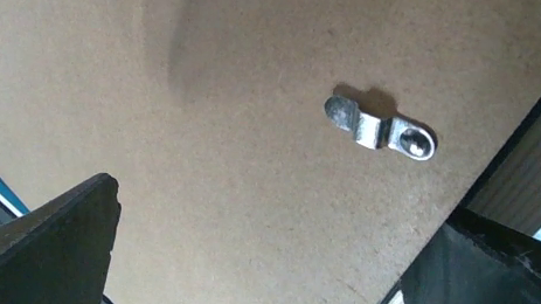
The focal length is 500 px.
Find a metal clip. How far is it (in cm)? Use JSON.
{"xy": [397, 133], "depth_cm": 10.3}
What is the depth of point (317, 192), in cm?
13.2
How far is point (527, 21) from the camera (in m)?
0.076
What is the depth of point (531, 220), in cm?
10.7
